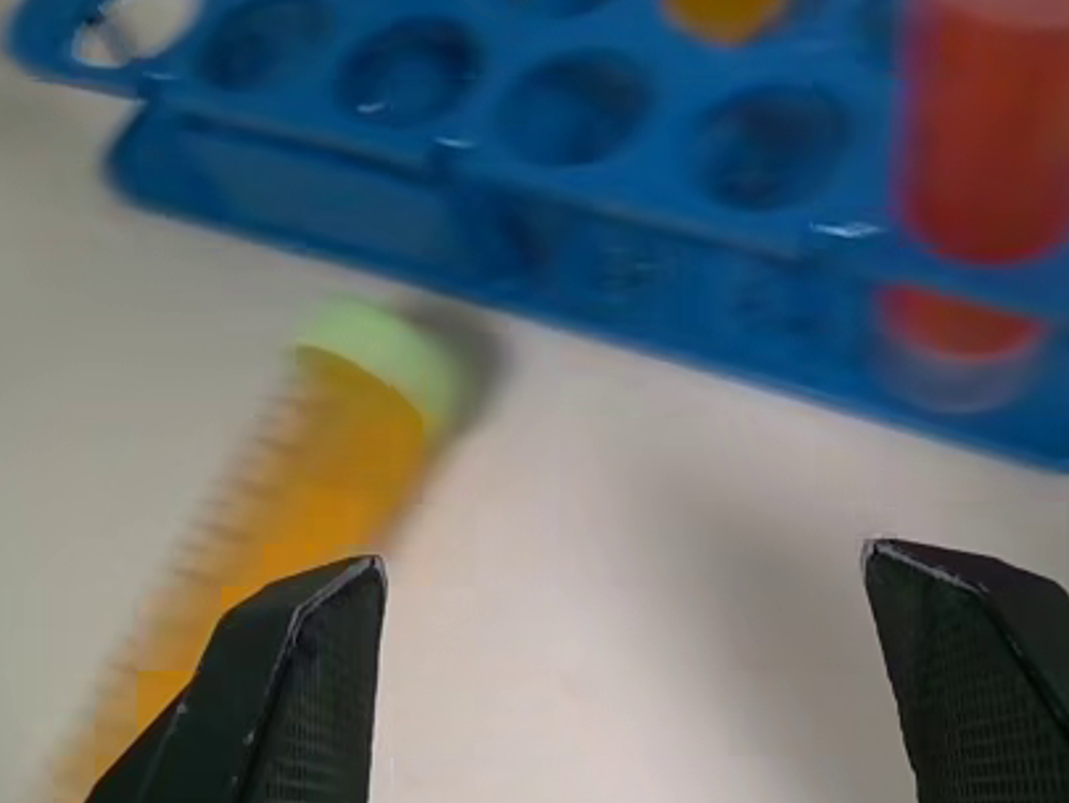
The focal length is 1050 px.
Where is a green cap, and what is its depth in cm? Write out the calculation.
Position in the image: (352, 331)
Opposite edges: (319, 312), (466, 407)
Span in the image = √((466 - 319)² + (407 - 312)²) = 175 px
Physical span ≈ 3.4 cm
Depth = focal length × physical span / span in the image = 1050 × 3.4 / 175 = 20.4 cm
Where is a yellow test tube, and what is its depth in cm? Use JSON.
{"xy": [328, 476], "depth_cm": 19.1}
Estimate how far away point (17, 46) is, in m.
0.22
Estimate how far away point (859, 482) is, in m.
0.19
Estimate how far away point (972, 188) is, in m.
0.14
